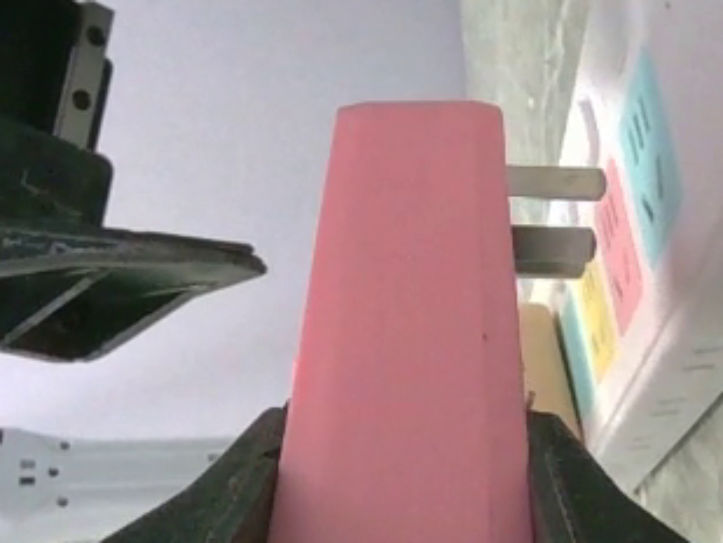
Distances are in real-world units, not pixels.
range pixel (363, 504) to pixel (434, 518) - 0.8 centimetres
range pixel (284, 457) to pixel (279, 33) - 73.7 centimetres
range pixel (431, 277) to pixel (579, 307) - 15.7 centimetres
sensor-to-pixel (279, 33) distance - 82.5 centimetres
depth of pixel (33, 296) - 26.0 centimetres
